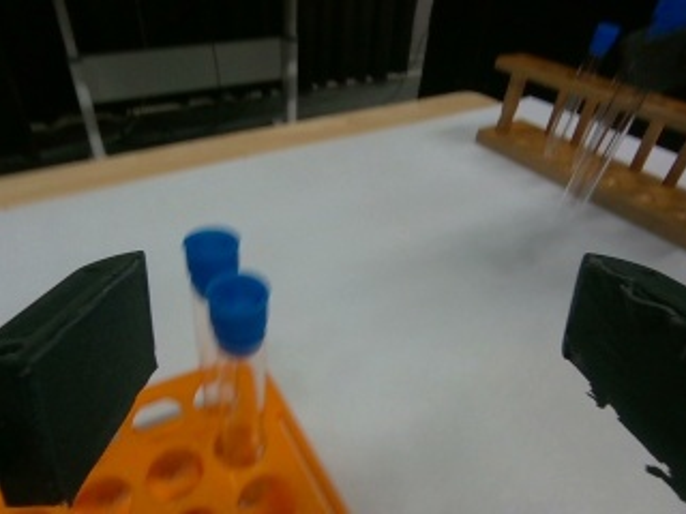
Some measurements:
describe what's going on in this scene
two dark gripper fingers frame a white table with a light wood edge. an orange rack with round holes holds a couple of blue-capped clear tubes in front, while more clear tubes are near a brown rack at the back right. the background is mostly dark.
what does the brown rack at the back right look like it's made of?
it looks like it's made of wood.
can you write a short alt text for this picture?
a gripper's view of a white tabletop with capped clear tubes and two racks on it.
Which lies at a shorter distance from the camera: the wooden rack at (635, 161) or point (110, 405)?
point (110, 405)
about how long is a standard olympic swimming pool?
an olympic swimming pool is 50 meters long.
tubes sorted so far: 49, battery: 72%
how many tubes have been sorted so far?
49 tubes
